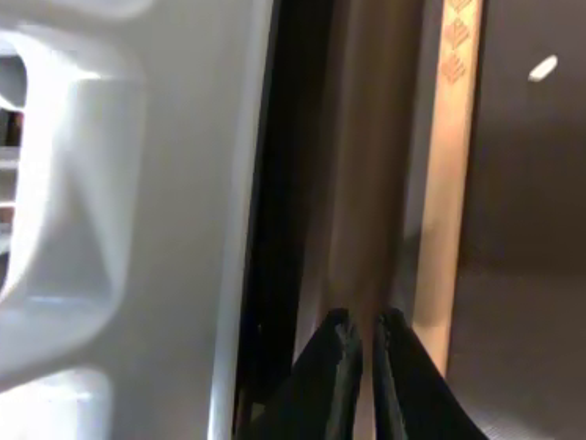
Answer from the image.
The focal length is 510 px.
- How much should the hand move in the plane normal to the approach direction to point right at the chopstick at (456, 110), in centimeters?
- right: 2.0 centimeters, up: 3.6 centimeters
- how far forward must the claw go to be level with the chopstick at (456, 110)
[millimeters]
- around 23 millimeters
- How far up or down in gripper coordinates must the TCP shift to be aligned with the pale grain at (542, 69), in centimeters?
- up: 4.5 centimeters
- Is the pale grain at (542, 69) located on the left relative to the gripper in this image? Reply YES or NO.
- NO
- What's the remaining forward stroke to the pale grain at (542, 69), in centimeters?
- around 2.2 centimeters
